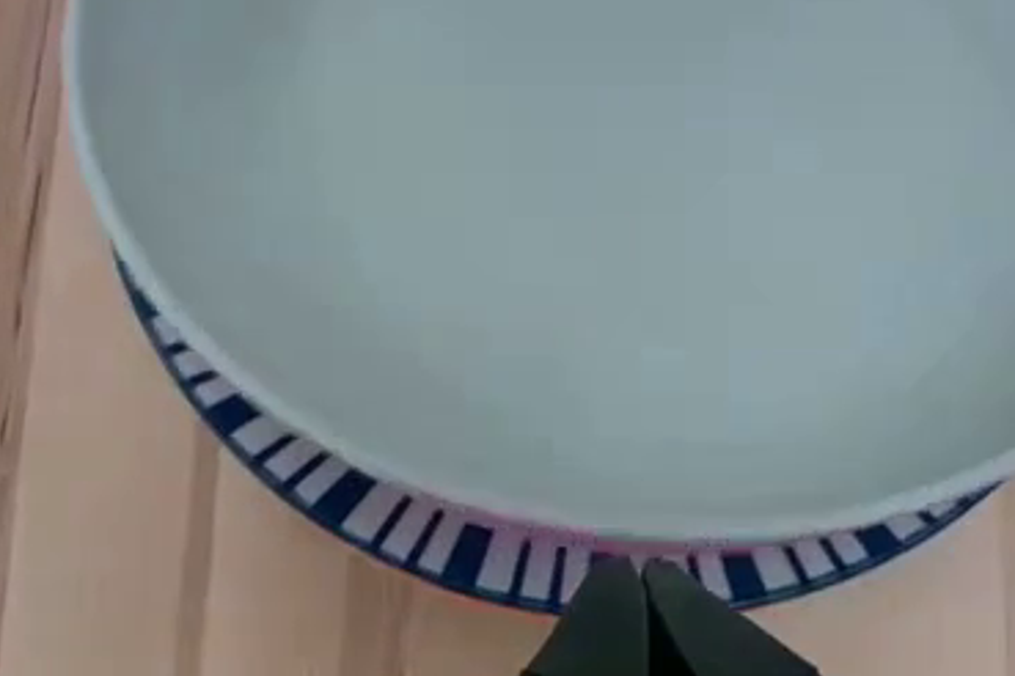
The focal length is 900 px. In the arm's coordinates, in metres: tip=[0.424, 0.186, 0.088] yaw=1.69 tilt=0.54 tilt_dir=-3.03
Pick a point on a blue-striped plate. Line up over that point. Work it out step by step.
Blue-striped plate: at (386, 526)
Where the gripper would land: (613, 607)
Error right in the picture ~ -0.044 m
Error up in the picture ~ 0.014 m
Picture right, in the arm's axes = (cos(yaw), sin(yaw)) = (cos(1.69), sin(1.69)) = (-0.119, 0.993)
Picture up, in the arm's axes = (-sin(yaw), cos(yaw)) = (-0.993, -0.119)
Move = error right * picture right + error up * picture up = -0.044 * (-0.119, 0.993) + 0.014 * (-0.993, -0.119) = (-0.009, -0.045) m
New position = tip + move = (0.424, 0.186) + (-0.009, -0.045) = (0.415, 0.141) m
Distance to move = sqrt((-0.009)**2 + (-0.045)**2) = 0.046 m
Already lined up (within 0.02 m)? 0.046 >= 0.02, so no
